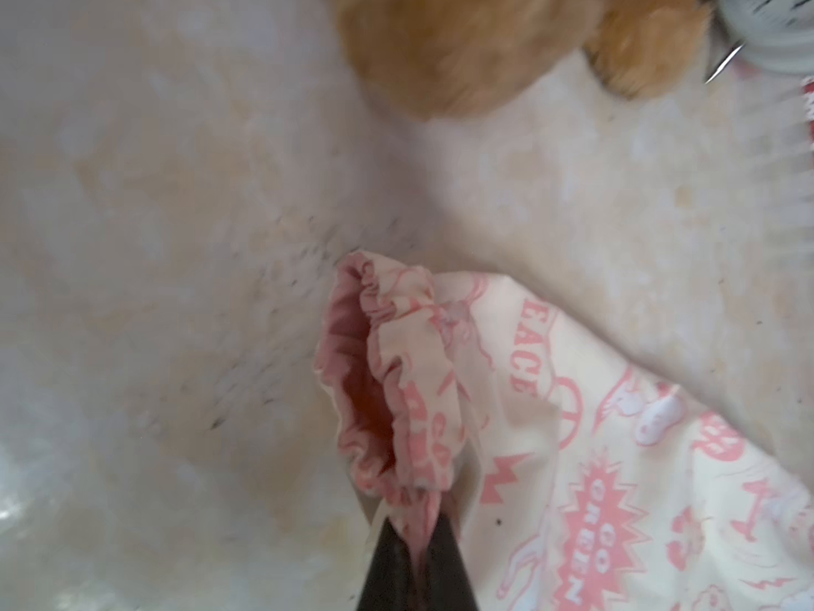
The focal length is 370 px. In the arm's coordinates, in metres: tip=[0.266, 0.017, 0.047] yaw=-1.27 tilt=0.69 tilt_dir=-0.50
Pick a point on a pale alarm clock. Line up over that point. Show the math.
Pale alarm clock: at (794, 33)
Where the gripper would land: (351, 475)
Gap right in the image ~ 0.241 m
Gap up in the image ~ 0.200 m
Image right, in the arm's axes = (cos(yaw), sin(yaw)) = (cos(-1.27), sin(-1.27)) = (0.296, -0.955)
Image up, in the arm's axes = (-sin(yaw), cos(yaw)) = (0.955, 0.296)
Move = gap right * image right + gap up * image up = 0.241 * (0.296, -0.955) + 0.200 * (0.955, 0.296) = (0.262, -0.171) m
Target = tip + move = (0.266, 0.017) + (0.262, -0.171) = (0.528, -0.154) m
Length of the move = sqrt(0.262**2 + (-0.171)**2) = 0.313 m
Lined up before moving (within 0.02 m)? 0.313 >= 0.02, so no
